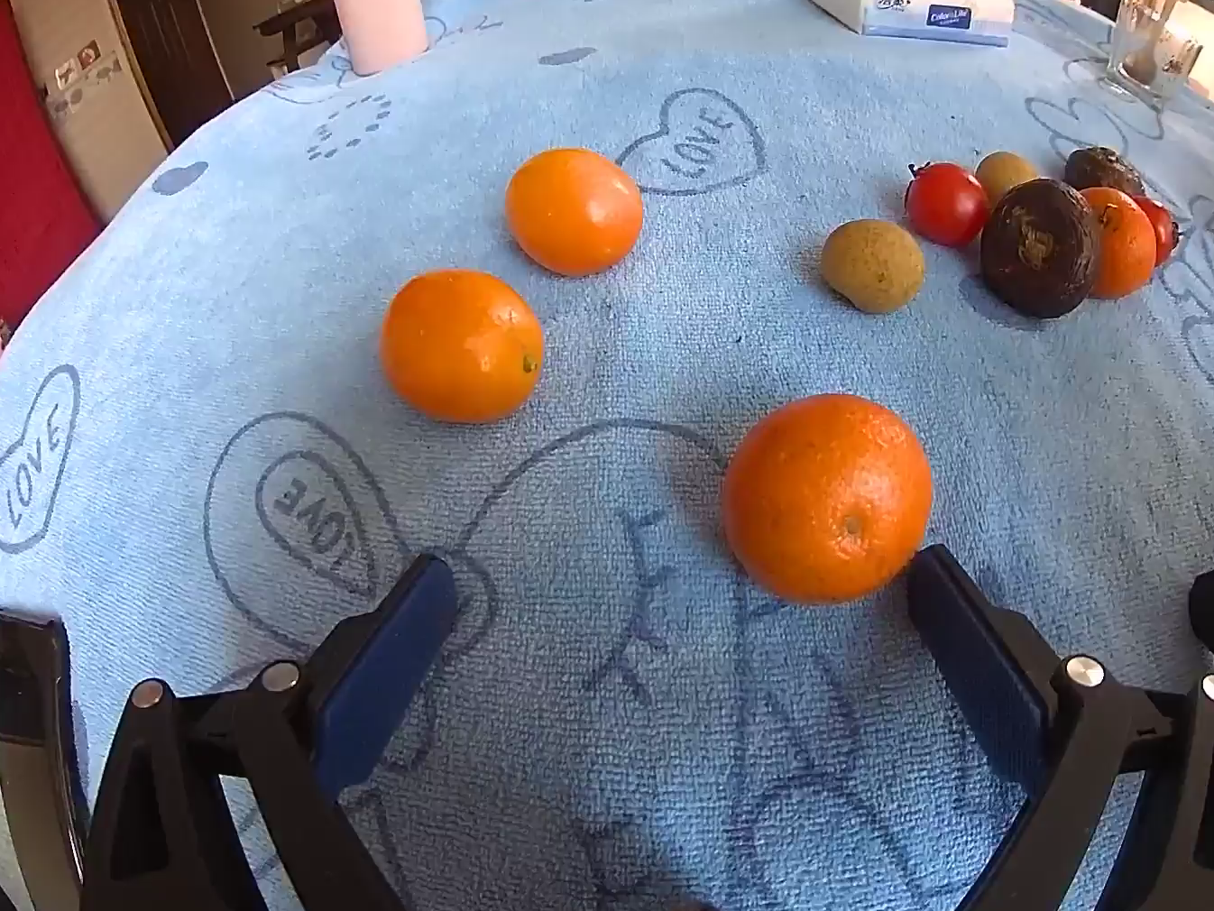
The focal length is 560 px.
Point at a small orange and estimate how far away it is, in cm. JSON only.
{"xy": [828, 481], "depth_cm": 9.0}
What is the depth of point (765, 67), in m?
0.239
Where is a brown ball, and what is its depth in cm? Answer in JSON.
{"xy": [1038, 236], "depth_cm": 13.2}
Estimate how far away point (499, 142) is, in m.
0.210
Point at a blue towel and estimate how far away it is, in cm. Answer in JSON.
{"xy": [262, 269], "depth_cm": 16.7}
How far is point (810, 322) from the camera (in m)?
0.146
